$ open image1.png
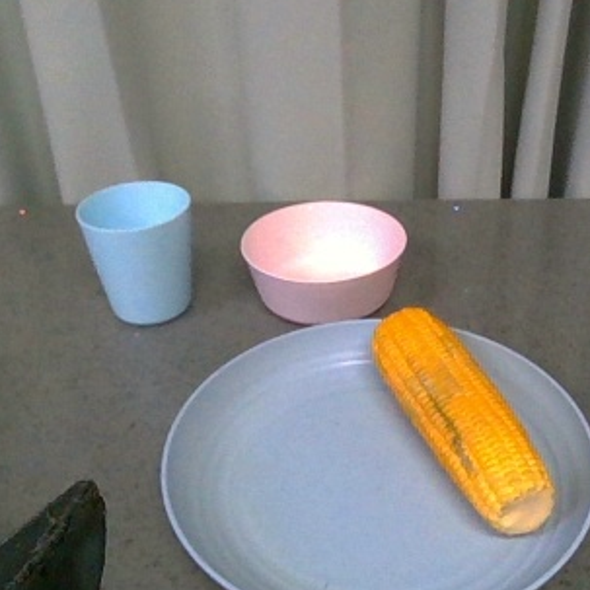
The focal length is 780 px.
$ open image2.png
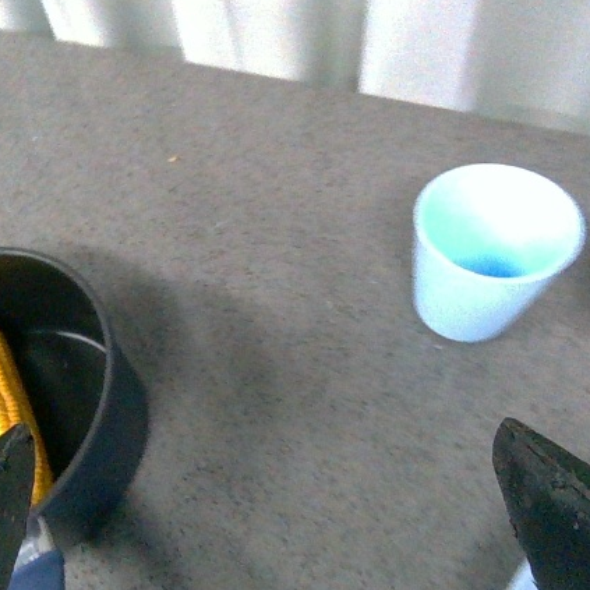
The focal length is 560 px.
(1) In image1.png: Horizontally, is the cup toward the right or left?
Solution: left
